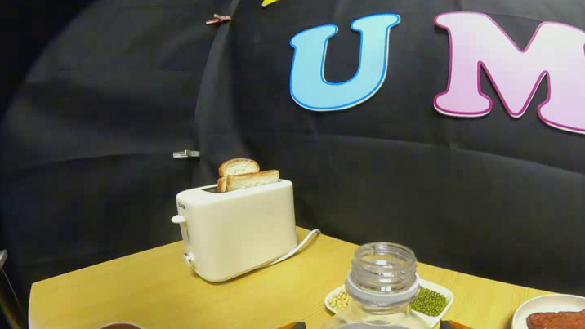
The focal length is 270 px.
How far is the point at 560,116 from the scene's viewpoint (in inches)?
11.53

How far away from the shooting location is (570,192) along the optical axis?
10.76 inches

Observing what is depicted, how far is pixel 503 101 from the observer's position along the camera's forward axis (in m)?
0.369

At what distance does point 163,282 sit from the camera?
431mm

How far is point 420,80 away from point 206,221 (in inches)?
19.71

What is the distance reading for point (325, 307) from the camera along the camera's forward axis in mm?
315

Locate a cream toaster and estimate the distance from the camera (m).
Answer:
(237, 228), 0.436 m

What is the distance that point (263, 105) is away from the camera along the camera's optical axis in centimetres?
84.7

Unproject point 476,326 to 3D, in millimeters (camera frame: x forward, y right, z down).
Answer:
(202, 207, 217)

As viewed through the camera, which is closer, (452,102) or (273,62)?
(452,102)

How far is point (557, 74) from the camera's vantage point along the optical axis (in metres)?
0.290

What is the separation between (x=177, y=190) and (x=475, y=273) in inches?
42.64

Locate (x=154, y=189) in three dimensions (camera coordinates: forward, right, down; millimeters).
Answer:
(991, -576, 78)

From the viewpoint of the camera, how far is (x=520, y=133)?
0.350m

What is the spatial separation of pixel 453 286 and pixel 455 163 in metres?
0.264

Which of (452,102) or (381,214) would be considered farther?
(381,214)

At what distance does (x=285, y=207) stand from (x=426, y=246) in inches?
11.93

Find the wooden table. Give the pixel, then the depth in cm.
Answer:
(191, 298), 36.8 cm

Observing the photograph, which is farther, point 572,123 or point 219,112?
point 219,112
